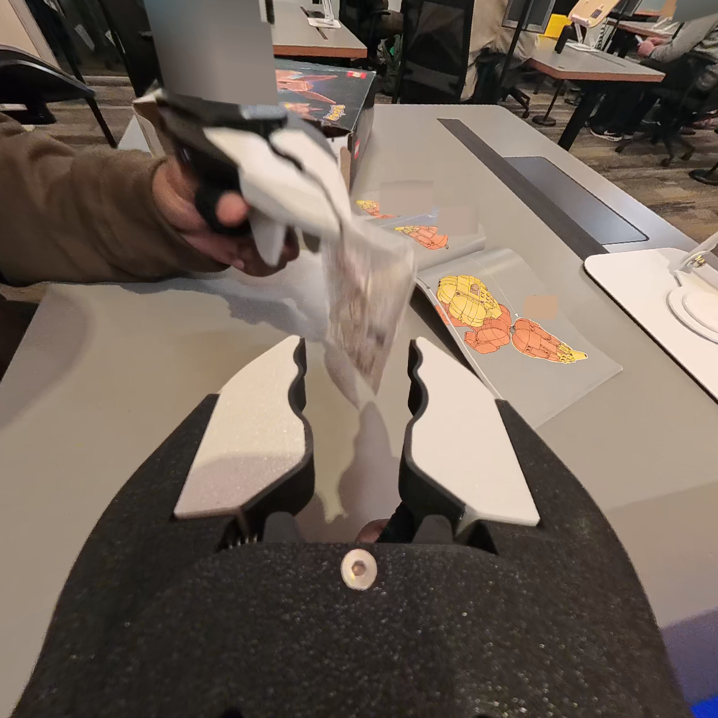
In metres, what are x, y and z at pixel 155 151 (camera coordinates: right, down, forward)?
(-0.258, -0.262, 0.380)

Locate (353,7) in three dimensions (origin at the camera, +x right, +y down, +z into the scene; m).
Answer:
(-0.056, -3.419, 2.931)

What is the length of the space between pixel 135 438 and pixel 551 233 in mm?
497

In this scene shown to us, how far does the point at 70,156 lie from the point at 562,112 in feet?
16.413

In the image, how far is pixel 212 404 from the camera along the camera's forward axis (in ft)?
0.289

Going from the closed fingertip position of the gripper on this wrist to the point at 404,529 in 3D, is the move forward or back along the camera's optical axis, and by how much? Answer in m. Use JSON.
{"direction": "forward", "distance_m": 0.040}

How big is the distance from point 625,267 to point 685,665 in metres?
0.362

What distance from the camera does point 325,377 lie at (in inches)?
9.66

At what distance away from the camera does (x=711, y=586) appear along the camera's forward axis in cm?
17.9

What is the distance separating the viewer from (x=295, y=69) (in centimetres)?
48.1

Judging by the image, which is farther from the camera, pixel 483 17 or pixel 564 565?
pixel 483 17

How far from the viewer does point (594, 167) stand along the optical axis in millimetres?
2637

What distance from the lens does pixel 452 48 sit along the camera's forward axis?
1658mm

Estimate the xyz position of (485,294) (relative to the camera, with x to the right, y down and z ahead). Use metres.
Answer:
(0.119, -0.061, 0.283)

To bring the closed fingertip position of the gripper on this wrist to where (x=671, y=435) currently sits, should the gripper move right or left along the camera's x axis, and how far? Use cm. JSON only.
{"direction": "right", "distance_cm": 24.4}

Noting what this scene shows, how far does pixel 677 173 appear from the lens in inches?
106.05

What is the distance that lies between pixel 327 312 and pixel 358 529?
0.605 feet

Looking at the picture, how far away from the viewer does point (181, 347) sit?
0.829ft

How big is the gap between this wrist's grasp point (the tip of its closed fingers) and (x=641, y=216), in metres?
0.541

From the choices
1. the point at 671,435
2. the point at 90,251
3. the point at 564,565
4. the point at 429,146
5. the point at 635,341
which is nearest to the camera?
the point at 564,565

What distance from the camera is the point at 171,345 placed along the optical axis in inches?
9.95

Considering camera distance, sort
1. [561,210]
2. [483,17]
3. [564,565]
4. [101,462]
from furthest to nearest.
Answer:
[483,17]
[561,210]
[101,462]
[564,565]

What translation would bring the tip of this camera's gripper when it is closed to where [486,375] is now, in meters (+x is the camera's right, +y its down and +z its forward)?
(0.106, 0.022, 0.106)

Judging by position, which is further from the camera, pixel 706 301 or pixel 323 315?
pixel 706 301

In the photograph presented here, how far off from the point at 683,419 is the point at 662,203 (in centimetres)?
320.9

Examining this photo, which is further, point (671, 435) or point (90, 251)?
point (90, 251)

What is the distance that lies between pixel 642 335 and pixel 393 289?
311mm
